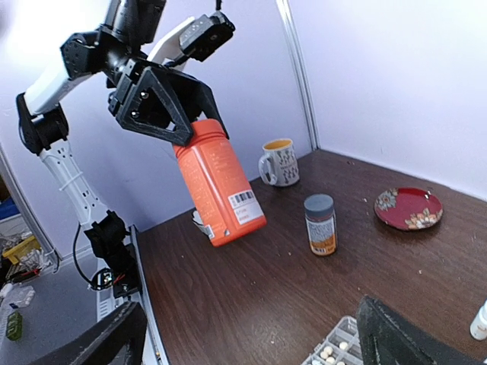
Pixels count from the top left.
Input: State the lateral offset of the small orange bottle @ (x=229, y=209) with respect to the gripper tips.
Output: left by 0.6 inches
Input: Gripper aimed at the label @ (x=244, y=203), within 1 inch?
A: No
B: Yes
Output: B
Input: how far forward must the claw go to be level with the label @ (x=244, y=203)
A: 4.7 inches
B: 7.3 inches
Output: A
